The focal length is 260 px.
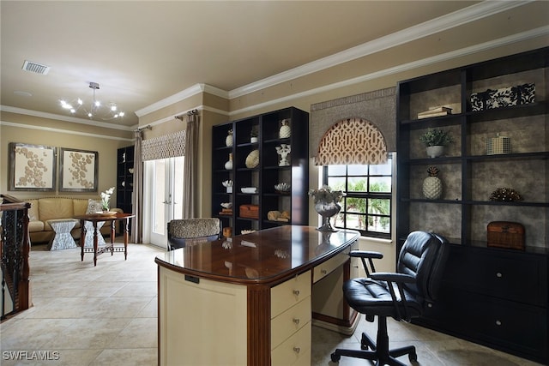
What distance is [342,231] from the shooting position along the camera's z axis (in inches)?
104

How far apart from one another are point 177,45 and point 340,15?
1959 mm

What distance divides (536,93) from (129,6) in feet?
12.3

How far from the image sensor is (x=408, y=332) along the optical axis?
241 cm

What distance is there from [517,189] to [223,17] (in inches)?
126

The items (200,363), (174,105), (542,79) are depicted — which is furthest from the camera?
(174,105)

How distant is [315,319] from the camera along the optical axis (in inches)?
99.7

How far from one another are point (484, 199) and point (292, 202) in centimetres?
201

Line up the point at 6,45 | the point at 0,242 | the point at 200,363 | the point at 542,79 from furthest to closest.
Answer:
the point at 6,45
the point at 0,242
the point at 542,79
the point at 200,363

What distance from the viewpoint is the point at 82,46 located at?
3270 millimetres

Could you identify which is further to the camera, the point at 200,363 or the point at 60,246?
the point at 60,246

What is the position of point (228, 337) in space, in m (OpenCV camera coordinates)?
(-0.22, 0.73, 1.26)

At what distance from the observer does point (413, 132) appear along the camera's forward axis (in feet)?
9.35

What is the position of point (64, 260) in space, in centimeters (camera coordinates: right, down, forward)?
(-362, 133, 457)

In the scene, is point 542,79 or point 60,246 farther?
point 60,246

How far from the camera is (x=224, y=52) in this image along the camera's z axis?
345 cm

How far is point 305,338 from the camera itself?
61.1 inches

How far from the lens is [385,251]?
120 inches

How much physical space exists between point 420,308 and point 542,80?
2.18m

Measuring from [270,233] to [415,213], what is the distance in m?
1.60

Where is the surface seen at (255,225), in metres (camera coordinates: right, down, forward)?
(-0.31, 0.68, 4.25)

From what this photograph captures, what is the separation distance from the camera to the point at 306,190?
3783mm

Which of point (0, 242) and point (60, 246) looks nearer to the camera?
point (0, 242)
